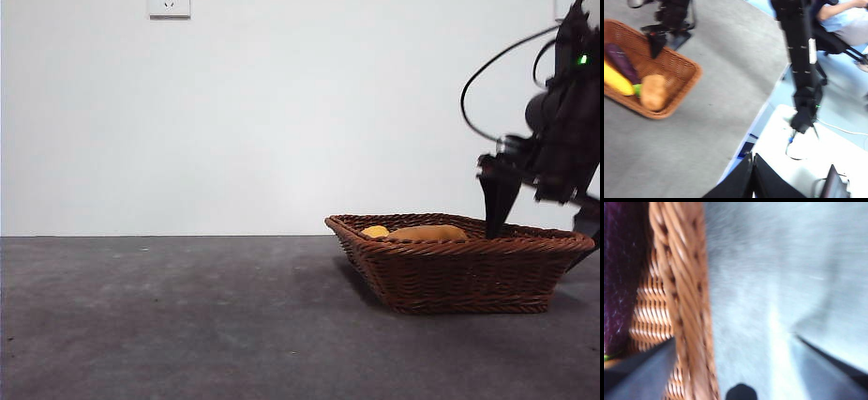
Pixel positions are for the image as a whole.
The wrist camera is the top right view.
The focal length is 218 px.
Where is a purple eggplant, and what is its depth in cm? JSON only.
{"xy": [622, 62], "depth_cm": 55.1}
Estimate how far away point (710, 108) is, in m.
0.60
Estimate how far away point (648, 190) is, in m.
0.46
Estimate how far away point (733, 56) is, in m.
0.73
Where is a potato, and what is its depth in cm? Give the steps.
Position in the image: (653, 92)
Edges: (651, 110), (656, 74)
Size in the image = √((656 - 651)² + (110 - 74)²) = 36 px
Actual size ≈ 9.2 cm
Depth = focal length × actual size / size in the image = 218 × 9.2 / 36 = 55.7 cm
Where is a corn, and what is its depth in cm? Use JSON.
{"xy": [613, 76], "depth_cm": 51.2}
